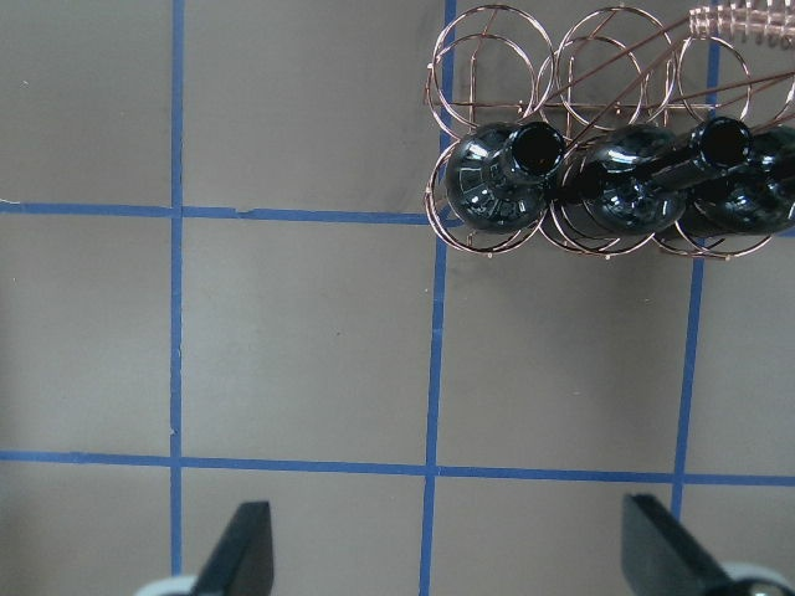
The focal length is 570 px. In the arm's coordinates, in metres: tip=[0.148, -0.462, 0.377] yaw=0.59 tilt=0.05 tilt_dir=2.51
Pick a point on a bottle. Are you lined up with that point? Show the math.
Bottle: at (514, 152)
Going straight down, the gripper lands at: (421, 339)
Offset right in the image ~ 0.042 m
Offset up in the image ~ 0.121 m
Image right, in the arm's axes = (cos(yaw), sin(yaw)) = (cos(0.59), sin(0.59)) = (0.831, 0.556)
Image up, in the arm's axes = (-sin(yaw), cos(yaw)) = (-0.556, 0.831)
Move = offset right * image right + offset up * image up = 0.042 * (0.831, 0.556) + 0.121 * (-0.556, 0.831) = (-0.032, 0.124) m
New position = tip + move = (0.148, -0.462) + (-0.032, 0.124) = (0.116, -0.338) m
Length of the move = sqrt((-0.032)**2 + 0.124**2) = 0.128 m
Lined up (within 0.02 m)? 0.128 >= 0.02, so no
